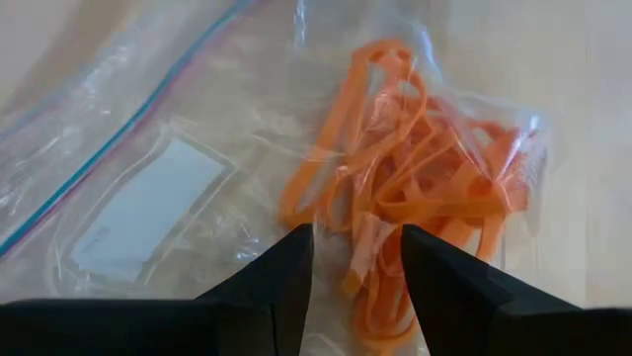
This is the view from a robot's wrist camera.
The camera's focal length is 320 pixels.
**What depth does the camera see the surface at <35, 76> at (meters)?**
About 0.099 m.

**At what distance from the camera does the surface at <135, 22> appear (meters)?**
About 0.112 m.

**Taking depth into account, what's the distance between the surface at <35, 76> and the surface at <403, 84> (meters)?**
About 0.130 m.

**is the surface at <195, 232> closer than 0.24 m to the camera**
Yes.

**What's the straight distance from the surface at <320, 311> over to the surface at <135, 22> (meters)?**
About 0.119 m.

